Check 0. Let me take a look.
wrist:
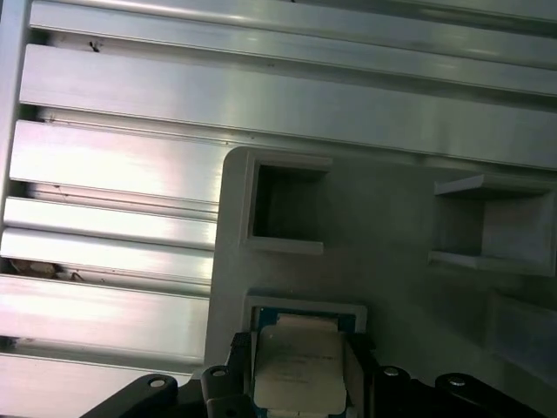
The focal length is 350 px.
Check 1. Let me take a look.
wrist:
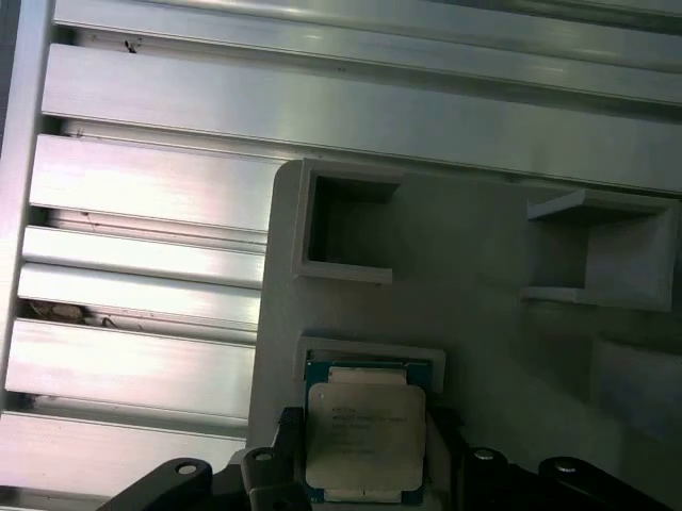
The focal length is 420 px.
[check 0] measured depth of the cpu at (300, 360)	15 centimetres
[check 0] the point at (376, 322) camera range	17 centimetres
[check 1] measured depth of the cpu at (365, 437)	15 centimetres
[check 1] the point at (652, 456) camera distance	18 centimetres
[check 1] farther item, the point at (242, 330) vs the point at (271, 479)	the point at (242, 330)
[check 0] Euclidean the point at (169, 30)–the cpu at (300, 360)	18 centimetres
